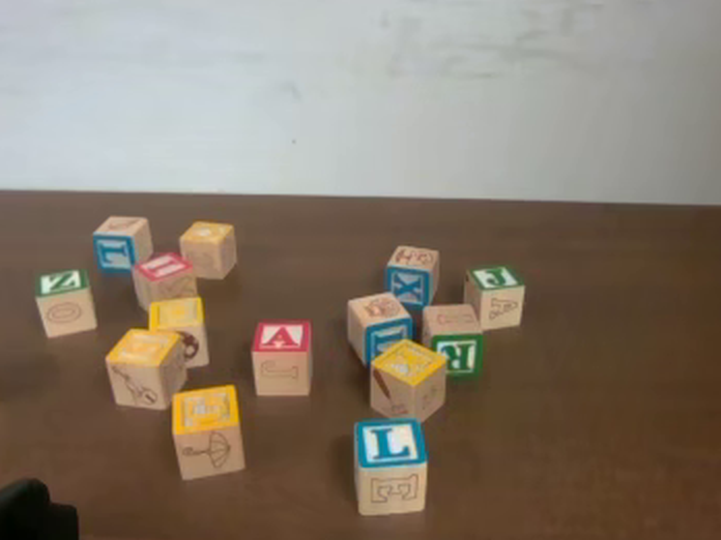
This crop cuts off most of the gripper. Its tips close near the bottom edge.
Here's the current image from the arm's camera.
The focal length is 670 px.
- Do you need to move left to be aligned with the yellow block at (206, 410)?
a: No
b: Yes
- b
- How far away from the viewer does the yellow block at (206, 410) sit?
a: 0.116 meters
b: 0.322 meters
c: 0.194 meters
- b
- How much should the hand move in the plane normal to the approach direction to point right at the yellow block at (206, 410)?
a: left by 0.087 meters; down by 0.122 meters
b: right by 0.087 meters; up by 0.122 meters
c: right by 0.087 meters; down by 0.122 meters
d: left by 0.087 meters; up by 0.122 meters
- a
